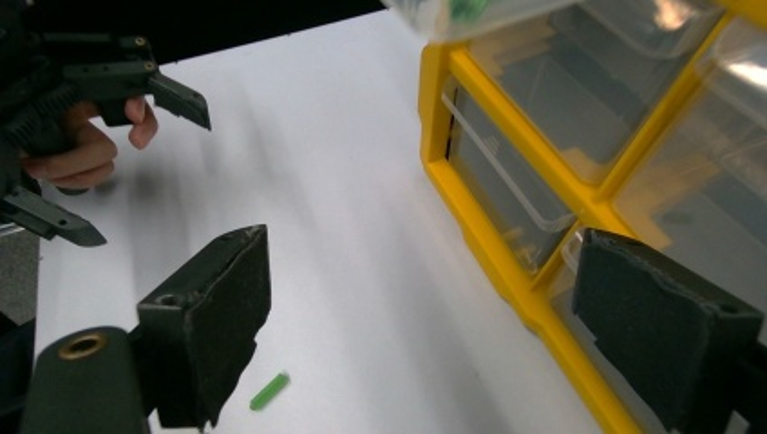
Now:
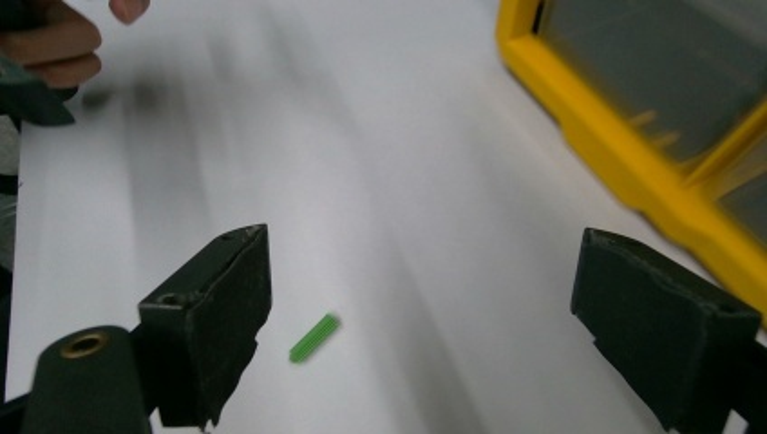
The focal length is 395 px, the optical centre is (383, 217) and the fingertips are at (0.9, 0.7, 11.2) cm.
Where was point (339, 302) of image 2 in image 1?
[290, 363]
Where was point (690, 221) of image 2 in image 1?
[530, 314]
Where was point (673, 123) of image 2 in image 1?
[531, 239]
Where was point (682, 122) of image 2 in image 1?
[536, 238]
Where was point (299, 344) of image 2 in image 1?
[257, 396]
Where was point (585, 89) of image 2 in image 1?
[478, 206]
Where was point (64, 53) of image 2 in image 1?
[89, 165]
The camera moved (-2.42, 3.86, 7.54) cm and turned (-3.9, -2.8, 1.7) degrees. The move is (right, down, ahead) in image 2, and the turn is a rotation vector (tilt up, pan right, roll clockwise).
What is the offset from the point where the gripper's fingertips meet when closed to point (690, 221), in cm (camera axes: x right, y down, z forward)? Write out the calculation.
Match in image 1: (530, 314)
Lens distortion: small
Corrected for the turn = (530, 314) rotated by (3.9, 2.8, -1.7) degrees = (553, 283)
Disparity in x = 553 - 690 = -137 px
Pixels from centre = 553 - 383 = 170 px
Depth = (focal length × move right - pixels from centre × move ahead) / disparity = (395 × (-2.42) - 170 × 7.54) / (-137) = (-955.9 - 1281.8) / (-137) = -2237.7 / (-137) = 16.3 cm
Right of the camera ≈ 12.8 cm
Down from the camera ≈ 0.2 cm
From the fingertips = (right, down, depth) - fingertips = (12.8, 0.2, 16.3) - (0.9, 0.7, 11.2) = (11.9, -0.5, 5.1) cm
If I closed now, would that point be between the fingertips? no
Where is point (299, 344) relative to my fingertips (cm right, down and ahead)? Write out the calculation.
Match in image 1: (257, 396)
Lens distortion: small
Corrected for the turn = (257, 396) rotated by (3.9, 2.8, -1.7) degrees = (286, 366)
Disparity in y = 366 - 344 = 22 px
Pixels from centre = 366 - 217 = 149 px
Depth = (focal length × move down - pixels from centre × move ahead) / disparity = (395 × 3.86 - 149 × 7.54) / 22 = (1524.7 - 1123.46) / 22 = 401.24 / 22 = 18.2 cm
Right of the camera = (x - centre x) × depth / focal length = (299 - 383) × 18.2 / 395 = -3.9 cm
Down from the camera = (y - centre y) × depth / focal length = (344 - 217) × 18.2 / 395 = 5.9 cm
From the fingertips = (right, down, depth) - fingertips = (-3.9, 5.9, 18.2) - (0.9, 0.7, 11.2) = (-4.8, 5.2, 7.0) cm
If I closed now, would that point be between the fingertips? no
